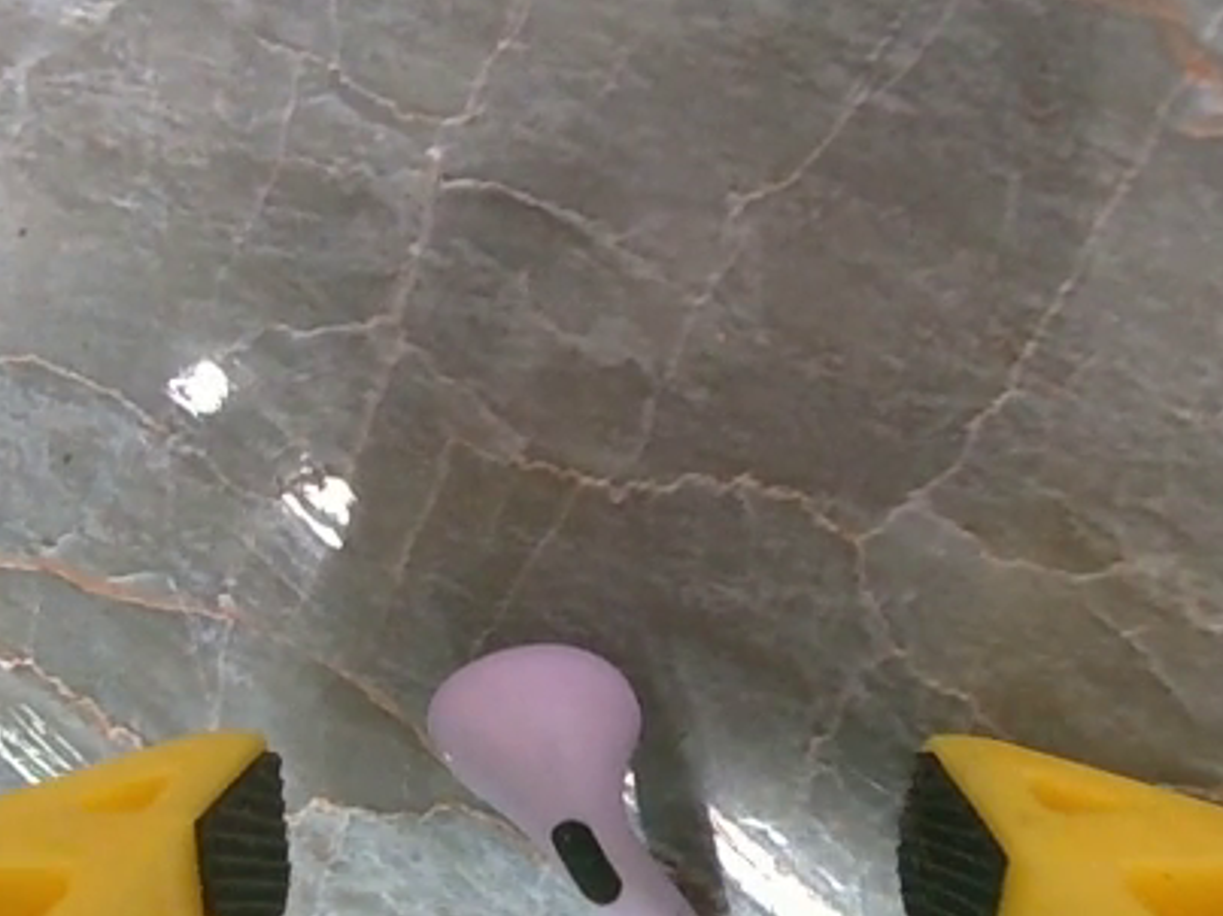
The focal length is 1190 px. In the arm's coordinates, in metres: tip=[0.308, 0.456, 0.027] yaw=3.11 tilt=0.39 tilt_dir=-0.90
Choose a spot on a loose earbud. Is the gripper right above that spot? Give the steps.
Loose earbud: pixel (556, 777)
Spot straight below the gripper: (596, 788)
Gap right in the picture: about -0.001 m
Gap up in the picture: about 0.005 m
Picture right, in the arm's axes = (cos(yaw), sin(yaw)) = (cos(3.11), sin(3.11)) = (-1.000, 0.032)
Picture up, in the arm's axes = (-sin(yaw), cos(yaw)) = (-0.032, -1.000)
Move = gap right * picture right + gap up * picture up = -0.001 * (-1.000, 0.032) + 0.005 * (-0.032, -1.000) = (0.001, -0.005) m
Target = tip + move = (0.308, 0.456) + (0.001, -0.005) = (0.309, 0.451) m
Distance to move = sqrt(0.001^2 + (-0.005)^2) = 0.005 m
Lined up (within 0.02 m)? 0.005 < 0.02, so yes
